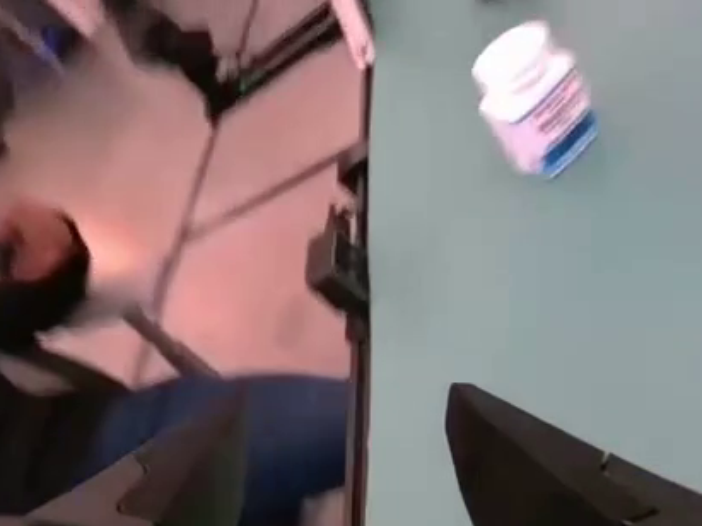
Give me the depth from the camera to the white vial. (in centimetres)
31.9 cm
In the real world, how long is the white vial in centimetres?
8.8 cm
